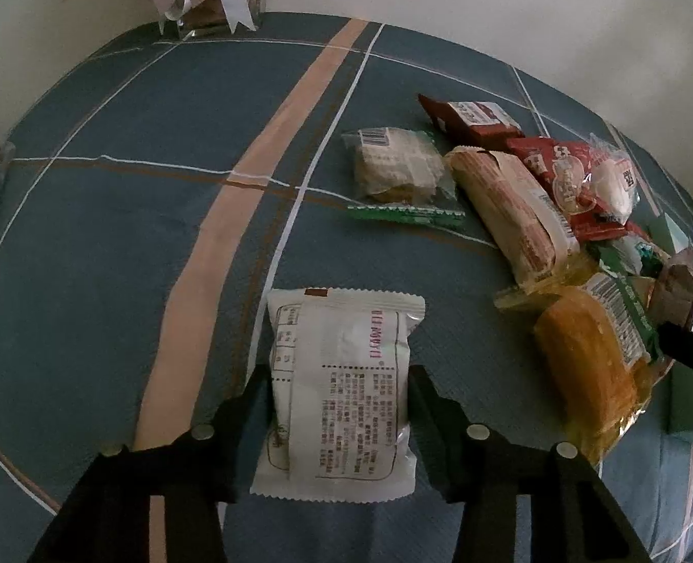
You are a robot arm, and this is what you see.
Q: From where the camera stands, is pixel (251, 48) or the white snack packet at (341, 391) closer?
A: Going with the white snack packet at (341, 391).
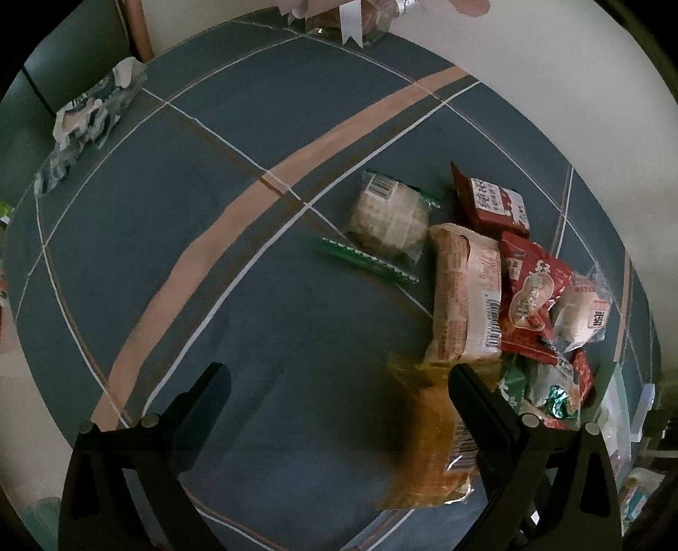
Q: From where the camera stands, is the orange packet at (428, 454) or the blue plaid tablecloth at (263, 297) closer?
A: Going with the orange packet.
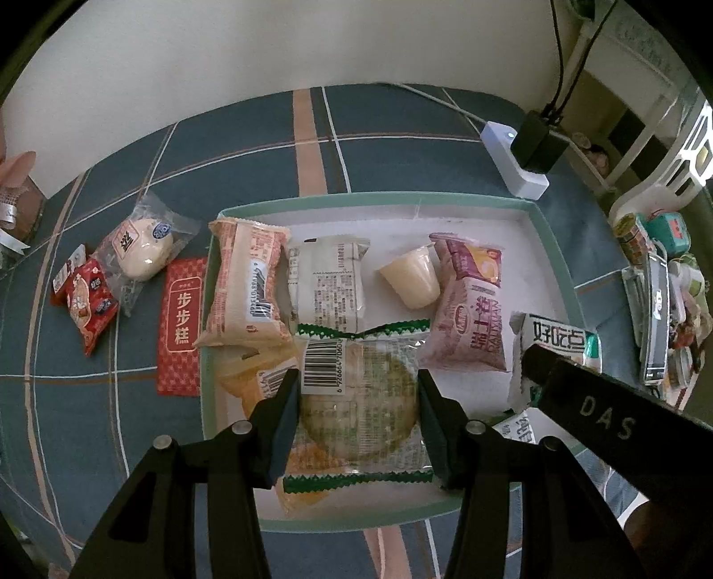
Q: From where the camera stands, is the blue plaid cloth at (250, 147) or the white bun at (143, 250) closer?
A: Going with the white bun.
